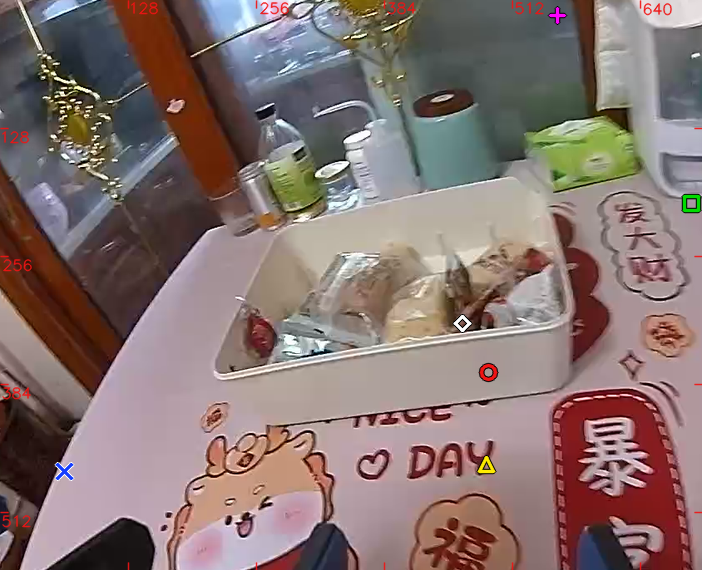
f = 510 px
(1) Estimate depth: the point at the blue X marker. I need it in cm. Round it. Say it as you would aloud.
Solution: fifty-nine centimetres
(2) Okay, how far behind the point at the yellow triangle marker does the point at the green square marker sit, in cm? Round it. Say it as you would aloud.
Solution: seventeen centimetres
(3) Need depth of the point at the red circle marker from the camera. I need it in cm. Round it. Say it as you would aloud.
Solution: thirty-eight centimetres
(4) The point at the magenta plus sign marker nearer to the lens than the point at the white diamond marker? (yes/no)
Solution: no
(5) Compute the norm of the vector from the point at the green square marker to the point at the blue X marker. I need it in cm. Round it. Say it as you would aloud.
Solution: eighty-nine centimetres
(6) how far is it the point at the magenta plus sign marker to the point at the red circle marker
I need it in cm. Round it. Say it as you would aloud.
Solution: fifty-seven centimetres
